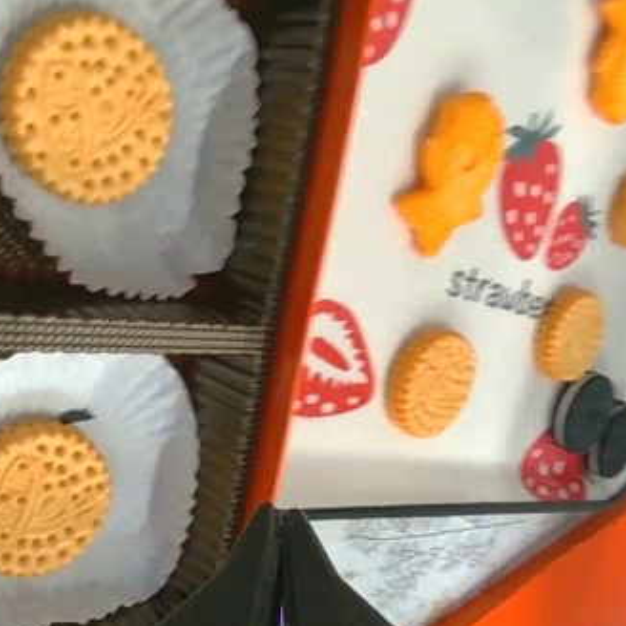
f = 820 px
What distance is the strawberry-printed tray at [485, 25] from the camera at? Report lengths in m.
0.318 m.

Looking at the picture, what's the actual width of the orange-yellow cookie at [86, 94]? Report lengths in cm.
4.6 cm.

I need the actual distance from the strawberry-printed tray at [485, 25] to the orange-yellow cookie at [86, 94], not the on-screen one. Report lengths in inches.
7.1 in.

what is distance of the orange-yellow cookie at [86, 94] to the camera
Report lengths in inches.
8.3 in.

